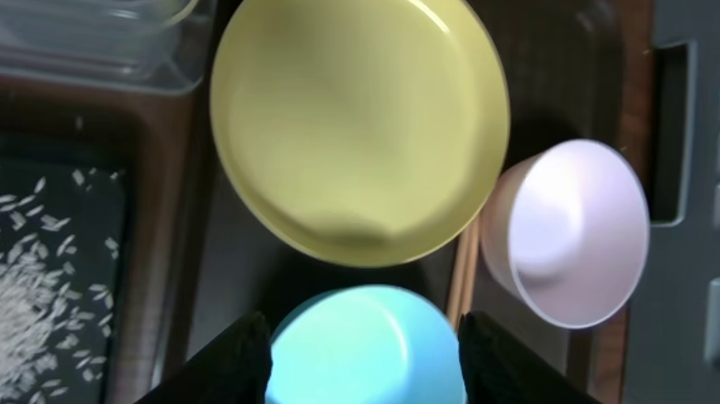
Estimate the straight-line distance from the gripper tips to the blue bowl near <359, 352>. In cm, please.
Answer:
roughly 17.9cm
Question for the scene: gripper goes 50cm ahead in its facing direction — is the yellow plate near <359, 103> still beyond it?
Answer:
no
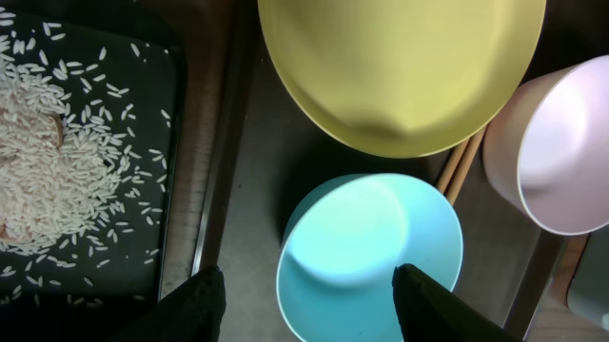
Estimate the straight-line distance from the gripper tips to the blue bowl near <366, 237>. In cm, please.
Answer:
roughly 14.1cm
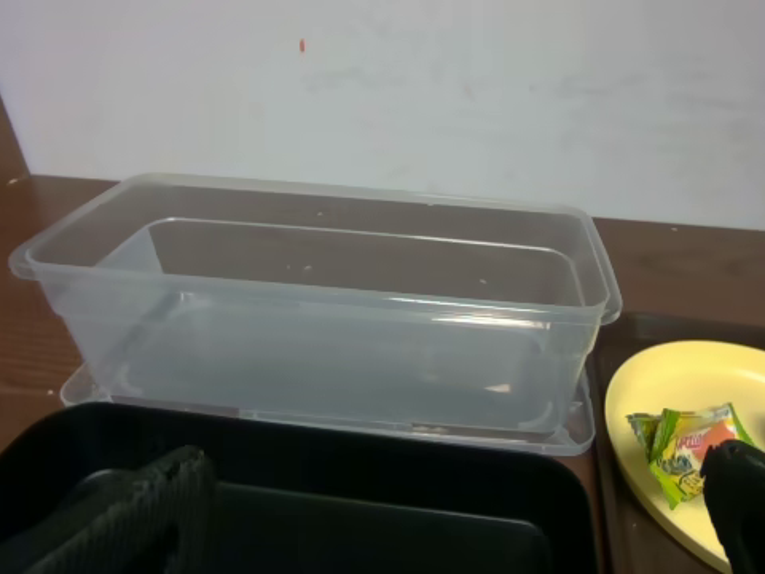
Estimate the straight-line distance from the gripper tips to the wrapper. In cm, please.
Answer:
roughly 21.8cm
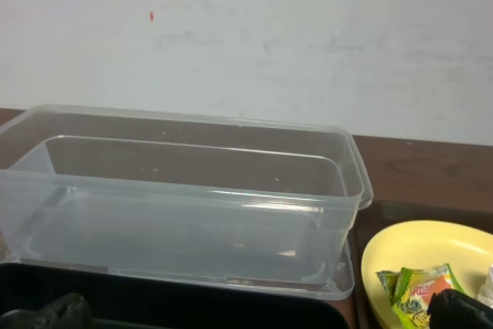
Estimate the straight-line distance from the gripper tips to the tub near <168, 194>. In cm, please.
Answer:
roughly 18.2cm
